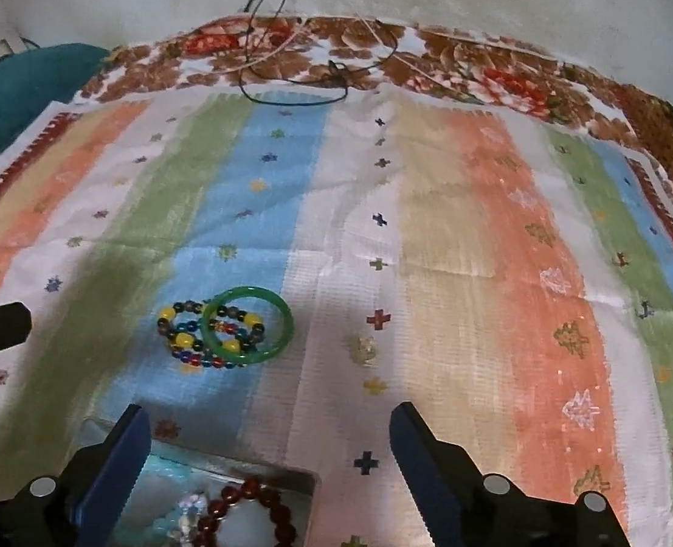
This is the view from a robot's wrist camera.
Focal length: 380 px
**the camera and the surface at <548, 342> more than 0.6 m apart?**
no

